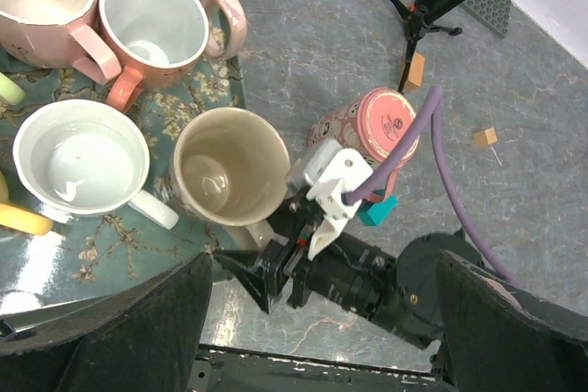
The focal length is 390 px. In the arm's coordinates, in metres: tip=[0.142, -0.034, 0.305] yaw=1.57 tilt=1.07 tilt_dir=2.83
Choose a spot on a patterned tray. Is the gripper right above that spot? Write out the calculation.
Patterned tray: at (14, 272)
Going straight down, the gripper lands at: (185, 253)
Offset right in the image ≈ -0.143 m
Offset up in the image ≈ -0.015 m
Image right, in the arm's axes = (cos(yaw), sin(yaw)) = (cos(1.57), sin(1.57)) = (0.001, 1.000)
Image up, in the arm's axes = (-sin(yaw), cos(yaw)) = (-1.000, 0.001)
Move = offset right * image right + offset up * image up = -0.143 * (0.001, 1.000) + (-0.015) * (-1.000, 0.001) = (0.015, -0.143) m
Target = tip + move = (0.142, -0.034) + (0.015, -0.143) = (0.157, -0.177) m
Distance to move = sqrt(0.015^2 + (-0.143)^2) = 0.144 m
Lined up (within 0.02 m)? 0.144 >= 0.02, so no
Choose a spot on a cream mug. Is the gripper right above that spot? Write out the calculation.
Cream mug: at (230, 160)
Going straight down, the gripper lands at: (185, 253)
Offset right in the image ≈ 0.032 m
Offset up in the image ≈ 0.093 m
Image right, in the arm's axes = (cos(yaw), sin(yaw)) = (cos(1.57), sin(1.57)) = (0.001, 1.000)
Image up, in the arm's axes = (-sin(yaw), cos(yaw)) = (-1.000, 0.001)
Move = offset right * image right + offset up * image up = 0.032 * (0.001, 1.000) + 0.093 * (-1.000, 0.001) = (-0.093, 0.032) m
Target = tip + move = (0.142, -0.034) + (-0.093, 0.032) = (0.049, -0.002) m
Distance to move = sqrt((-0.093)^2 + 0.032^2) = 0.098 m
Lined up (within 0.02 m)? 0.098 >= 0.02, so no
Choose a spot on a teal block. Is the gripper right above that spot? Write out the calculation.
Teal block: at (371, 211)
Going straight down, the gripper lands at: (185, 253)
Offset right in the image ≈ 0.228 m
Offset up in the image ≈ 0.053 m
Image right, in the arm's axes = (cos(yaw), sin(yaw)) = (cos(1.57), sin(1.57)) = (0.001, 1.000)
Image up, in the arm's axes = (-sin(yaw), cos(yaw)) = (-1.000, 0.001)
Move = offset right * image right + offset up * image up = 0.228 * (0.001, 1.000) + 0.053 * (-1.000, 0.001) = (-0.053, 0.228) m
Target = tip + move = (0.142, -0.034) + (-0.053, 0.228) = (0.089, 0.194) m
Distance to move = sqrt((-0.053)^2 + 0.228^2) = 0.234 m
Lined up (within 0.02 m)? 0.234 >= 0.02, so no
